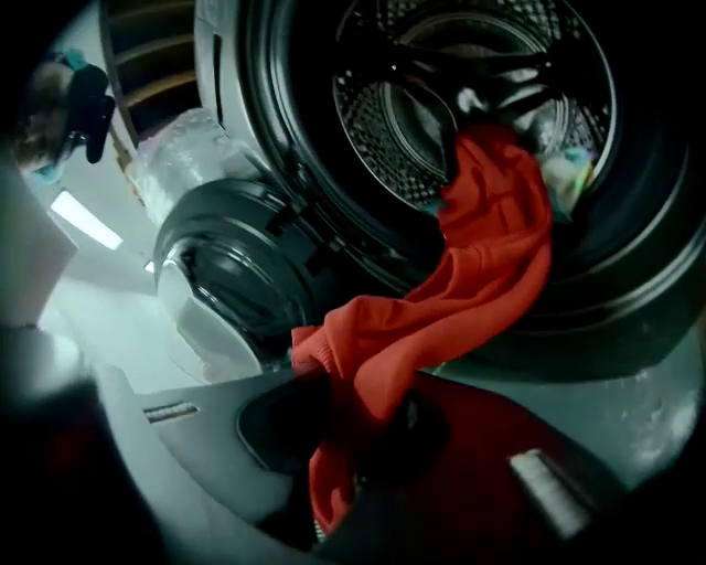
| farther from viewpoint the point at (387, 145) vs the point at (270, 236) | point at (387, 145) |
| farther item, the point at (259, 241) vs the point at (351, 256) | point at (351, 256) |
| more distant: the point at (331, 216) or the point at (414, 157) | point at (414, 157) |
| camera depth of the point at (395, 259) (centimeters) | 25.5 |
